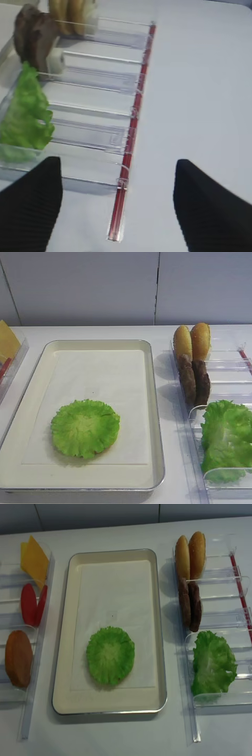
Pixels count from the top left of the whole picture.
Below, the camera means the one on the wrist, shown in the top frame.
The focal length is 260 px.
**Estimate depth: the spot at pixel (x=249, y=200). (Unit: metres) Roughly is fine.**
0.30

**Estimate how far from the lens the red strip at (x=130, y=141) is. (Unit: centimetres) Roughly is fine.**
34

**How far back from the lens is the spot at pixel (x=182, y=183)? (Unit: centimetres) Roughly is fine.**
11

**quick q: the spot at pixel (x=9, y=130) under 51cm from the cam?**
yes

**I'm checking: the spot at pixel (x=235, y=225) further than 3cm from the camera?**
yes

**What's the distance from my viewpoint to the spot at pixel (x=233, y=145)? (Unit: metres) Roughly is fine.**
0.35

